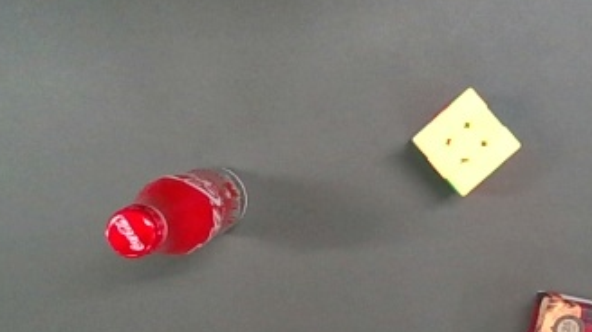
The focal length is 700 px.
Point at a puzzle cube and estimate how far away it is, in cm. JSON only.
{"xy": [466, 141], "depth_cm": 49.8}
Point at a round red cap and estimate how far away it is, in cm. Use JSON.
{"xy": [136, 228], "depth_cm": 37.9}
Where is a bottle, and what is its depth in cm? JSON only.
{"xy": [185, 210], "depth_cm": 42.8}
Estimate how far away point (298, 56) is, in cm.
53.9
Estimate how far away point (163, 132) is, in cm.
54.8
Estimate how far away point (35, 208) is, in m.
0.56
